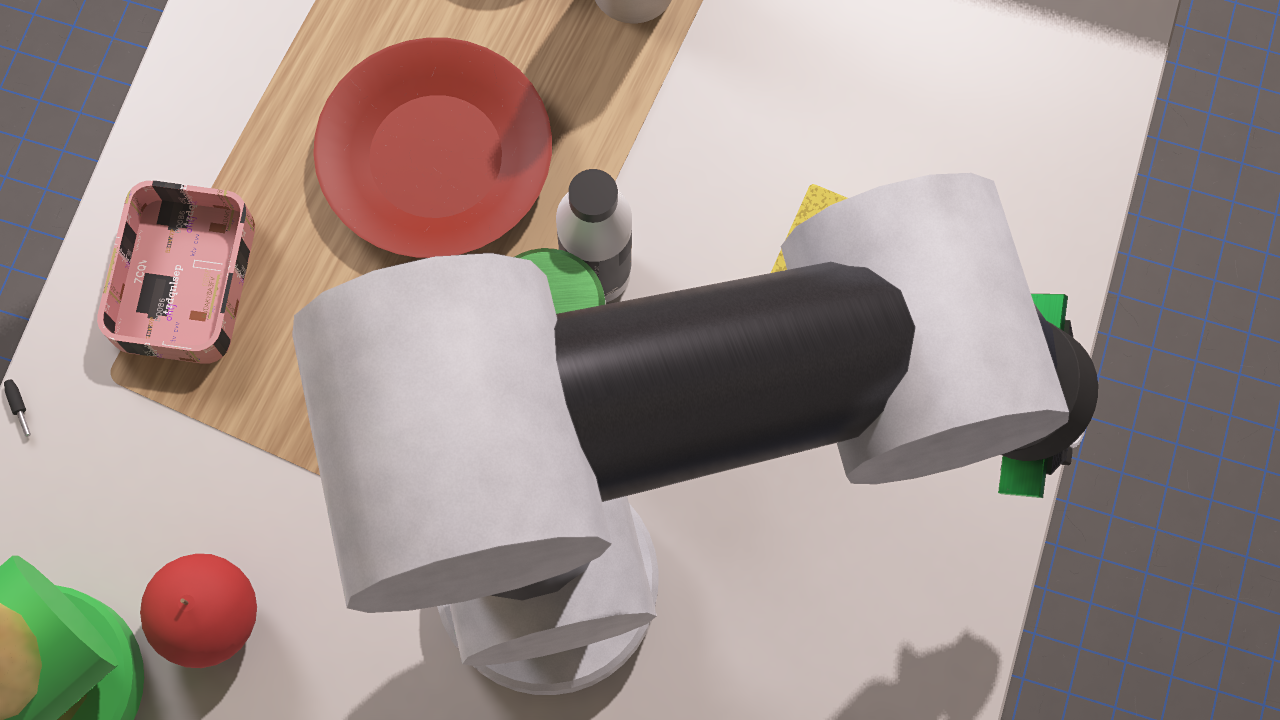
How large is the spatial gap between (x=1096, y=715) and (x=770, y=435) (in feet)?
4.65

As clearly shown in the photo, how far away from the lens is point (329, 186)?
117.6 cm

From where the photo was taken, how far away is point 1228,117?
223.6 cm

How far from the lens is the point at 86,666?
0.99 m

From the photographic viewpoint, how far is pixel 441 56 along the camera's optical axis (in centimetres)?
120.8

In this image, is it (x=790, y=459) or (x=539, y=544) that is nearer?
(x=539, y=544)

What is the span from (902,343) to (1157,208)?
1.54 metres

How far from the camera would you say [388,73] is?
1206 millimetres

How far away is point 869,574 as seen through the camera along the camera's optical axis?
3.701 ft

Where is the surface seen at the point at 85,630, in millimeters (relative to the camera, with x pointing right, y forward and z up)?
(-328, 1022, -160)

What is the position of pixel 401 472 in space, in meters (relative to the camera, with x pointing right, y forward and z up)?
(-0.090, 0.653, -0.042)

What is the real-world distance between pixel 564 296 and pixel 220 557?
10.76 inches

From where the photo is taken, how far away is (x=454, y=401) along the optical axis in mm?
657

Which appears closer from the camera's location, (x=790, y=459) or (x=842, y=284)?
(x=842, y=284)

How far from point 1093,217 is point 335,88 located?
53.3 cm

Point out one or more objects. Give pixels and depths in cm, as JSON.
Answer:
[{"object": "plate", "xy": [432, 147], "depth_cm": 120.3}, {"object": "tray", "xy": [177, 272], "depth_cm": 117.6}]

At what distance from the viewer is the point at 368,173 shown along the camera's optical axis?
1196 mm
